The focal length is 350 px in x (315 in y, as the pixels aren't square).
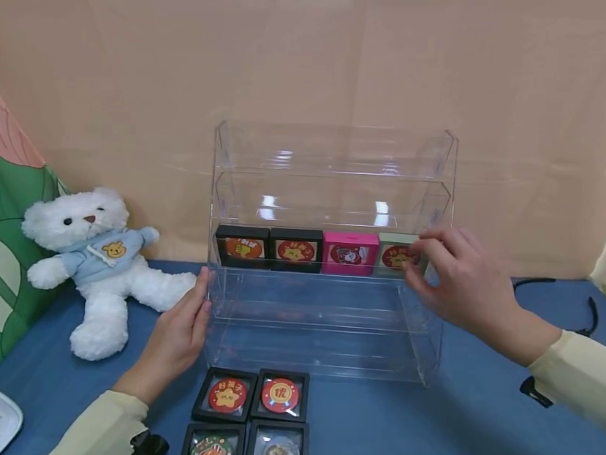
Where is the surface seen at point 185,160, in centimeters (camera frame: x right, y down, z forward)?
(-19.7, -12.4, 57.3)

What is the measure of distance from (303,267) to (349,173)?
184mm

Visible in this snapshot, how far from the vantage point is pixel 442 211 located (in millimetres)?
468

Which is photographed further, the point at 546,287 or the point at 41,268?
the point at 546,287

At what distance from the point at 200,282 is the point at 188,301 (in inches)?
1.18

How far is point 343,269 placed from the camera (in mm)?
496

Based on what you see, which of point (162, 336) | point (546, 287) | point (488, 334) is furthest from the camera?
point (546, 287)

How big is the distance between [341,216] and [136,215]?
401mm

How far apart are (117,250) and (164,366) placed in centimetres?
27.3

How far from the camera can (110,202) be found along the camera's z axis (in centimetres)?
58.9

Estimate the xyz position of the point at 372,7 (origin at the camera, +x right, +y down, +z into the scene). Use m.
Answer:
(0.081, -0.284, 0.402)

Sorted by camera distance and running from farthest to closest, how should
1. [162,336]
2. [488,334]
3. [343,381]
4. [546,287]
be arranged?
[546,287] → [343,381] → [162,336] → [488,334]

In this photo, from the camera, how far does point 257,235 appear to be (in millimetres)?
461

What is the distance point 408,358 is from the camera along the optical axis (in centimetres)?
53.2

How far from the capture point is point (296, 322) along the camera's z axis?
0.58 m

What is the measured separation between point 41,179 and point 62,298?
234 mm

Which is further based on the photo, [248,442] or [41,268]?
[41,268]

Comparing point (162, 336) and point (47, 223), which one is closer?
point (162, 336)

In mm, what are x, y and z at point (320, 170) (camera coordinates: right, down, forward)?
(29, -101, 555)

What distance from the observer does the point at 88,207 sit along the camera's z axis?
1.803ft

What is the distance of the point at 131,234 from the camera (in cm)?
61.3

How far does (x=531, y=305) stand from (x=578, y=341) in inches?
14.29

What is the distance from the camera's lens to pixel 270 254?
1.525 feet
